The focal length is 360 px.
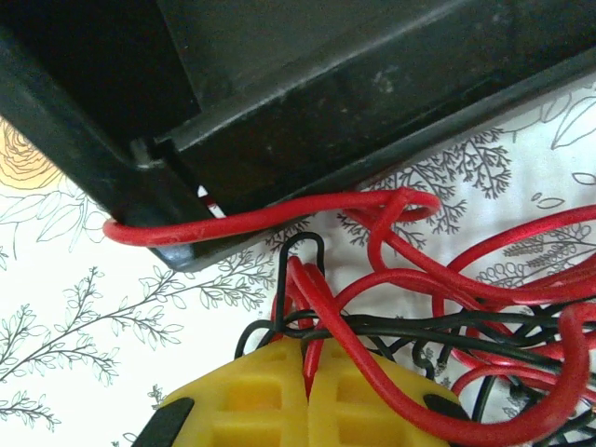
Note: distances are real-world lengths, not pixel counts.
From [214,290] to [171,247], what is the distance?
0.037m

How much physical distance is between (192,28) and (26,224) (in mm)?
82

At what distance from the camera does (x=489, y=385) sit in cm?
8.7

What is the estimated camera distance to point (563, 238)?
0.090 meters

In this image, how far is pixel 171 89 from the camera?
9.3 centimetres

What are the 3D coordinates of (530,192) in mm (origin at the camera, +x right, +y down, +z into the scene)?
(59, -8, 92)

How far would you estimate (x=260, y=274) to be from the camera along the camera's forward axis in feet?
0.333

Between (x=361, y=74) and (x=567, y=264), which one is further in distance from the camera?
(x=567, y=264)

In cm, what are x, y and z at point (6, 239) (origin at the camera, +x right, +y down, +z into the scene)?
(-9.6, 0.5, 11.7)

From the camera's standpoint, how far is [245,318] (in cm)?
10.1

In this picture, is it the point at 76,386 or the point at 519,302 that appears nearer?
the point at 519,302

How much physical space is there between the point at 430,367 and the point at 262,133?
0.071 m

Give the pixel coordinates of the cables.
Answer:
(447,307)

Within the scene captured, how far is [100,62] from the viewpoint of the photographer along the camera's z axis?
62 millimetres

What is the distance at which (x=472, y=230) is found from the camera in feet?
0.307

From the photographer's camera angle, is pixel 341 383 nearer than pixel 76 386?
Yes

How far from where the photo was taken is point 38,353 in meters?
0.110

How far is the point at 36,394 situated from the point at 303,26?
13.7cm
